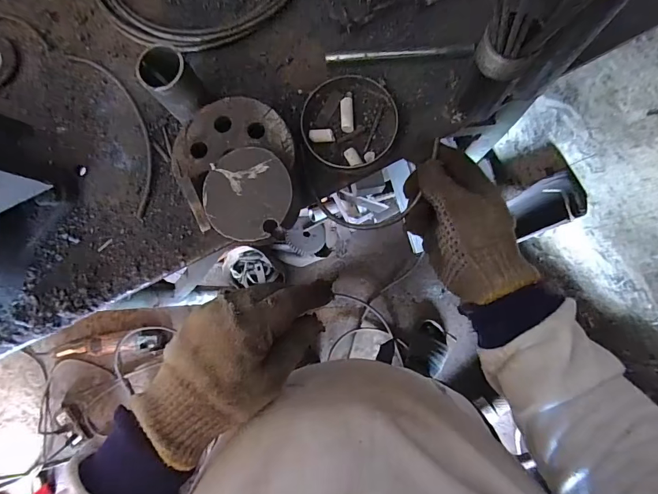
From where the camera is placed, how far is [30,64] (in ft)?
1.36

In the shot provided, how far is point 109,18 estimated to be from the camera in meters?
0.41

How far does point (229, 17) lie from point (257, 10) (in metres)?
0.03

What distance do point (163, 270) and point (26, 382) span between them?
4.291 feet

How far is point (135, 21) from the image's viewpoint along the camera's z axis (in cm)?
40.6

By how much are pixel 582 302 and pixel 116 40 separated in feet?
3.69

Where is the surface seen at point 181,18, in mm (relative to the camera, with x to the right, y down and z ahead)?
(-154, -239, 404)

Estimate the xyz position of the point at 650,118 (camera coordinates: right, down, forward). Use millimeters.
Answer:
(478, -191, 574)

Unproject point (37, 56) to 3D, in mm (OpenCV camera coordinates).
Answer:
(-312, -204, 414)

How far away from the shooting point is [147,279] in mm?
377

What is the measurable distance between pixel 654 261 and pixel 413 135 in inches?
24.14

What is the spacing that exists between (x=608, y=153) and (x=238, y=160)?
68.5cm

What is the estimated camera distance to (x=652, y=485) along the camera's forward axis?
0.812ft

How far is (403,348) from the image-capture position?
1.22 m

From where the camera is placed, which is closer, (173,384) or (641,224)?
(173,384)

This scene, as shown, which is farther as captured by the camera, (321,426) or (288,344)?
(288,344)

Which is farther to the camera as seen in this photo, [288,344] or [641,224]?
[641,224]

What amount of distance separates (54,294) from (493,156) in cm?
101.5

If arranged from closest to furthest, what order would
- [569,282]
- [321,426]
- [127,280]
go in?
[321,426] < [127,280] < [569,282]

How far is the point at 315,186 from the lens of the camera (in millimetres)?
371

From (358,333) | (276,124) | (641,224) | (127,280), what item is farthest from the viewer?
(358,333)

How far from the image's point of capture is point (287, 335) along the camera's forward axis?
295 millimetres

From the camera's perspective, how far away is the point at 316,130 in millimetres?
374
